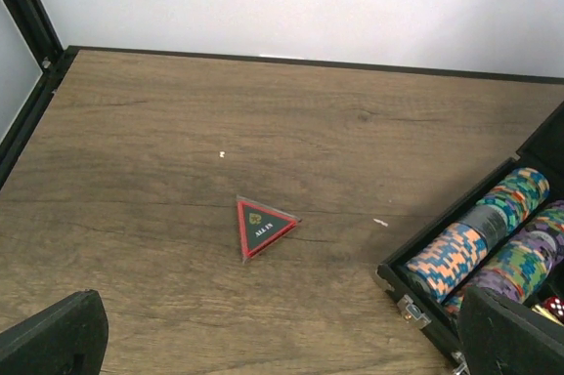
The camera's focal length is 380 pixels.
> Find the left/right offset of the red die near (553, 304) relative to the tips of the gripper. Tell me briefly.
Around 23.7 cm right.
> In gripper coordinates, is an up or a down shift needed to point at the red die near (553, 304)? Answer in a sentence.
Shift down.
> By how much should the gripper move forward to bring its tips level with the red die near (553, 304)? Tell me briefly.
17.9 cm ahead.
